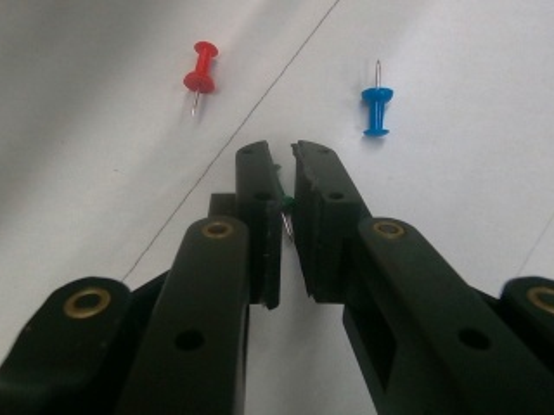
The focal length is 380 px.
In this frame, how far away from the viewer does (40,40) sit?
0.359ft

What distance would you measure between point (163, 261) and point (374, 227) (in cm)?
6.0

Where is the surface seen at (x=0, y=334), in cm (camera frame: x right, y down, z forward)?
(-7.5, 3.5, 9.8)

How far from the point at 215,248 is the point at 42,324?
30mm

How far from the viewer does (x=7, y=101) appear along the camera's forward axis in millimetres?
106

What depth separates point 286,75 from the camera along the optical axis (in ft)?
0.380

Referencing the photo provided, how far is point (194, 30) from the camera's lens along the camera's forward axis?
11.5cm

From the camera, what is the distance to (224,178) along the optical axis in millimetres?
110

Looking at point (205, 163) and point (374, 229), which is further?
point (205, 163)

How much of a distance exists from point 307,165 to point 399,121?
0.141 ft

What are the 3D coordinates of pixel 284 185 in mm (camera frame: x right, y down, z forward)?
(2, -6, 105)

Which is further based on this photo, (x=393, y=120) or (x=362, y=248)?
(x=393, y=120)

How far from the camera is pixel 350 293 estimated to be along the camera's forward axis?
0.274 ft

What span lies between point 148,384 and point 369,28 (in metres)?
0.118

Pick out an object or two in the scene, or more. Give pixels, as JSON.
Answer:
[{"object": "green pushpin", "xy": [286, 203]}]

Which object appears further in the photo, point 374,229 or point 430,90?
point 430,90

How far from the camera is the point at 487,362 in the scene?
4.9 centimetres

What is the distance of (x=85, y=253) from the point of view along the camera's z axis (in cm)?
10.3
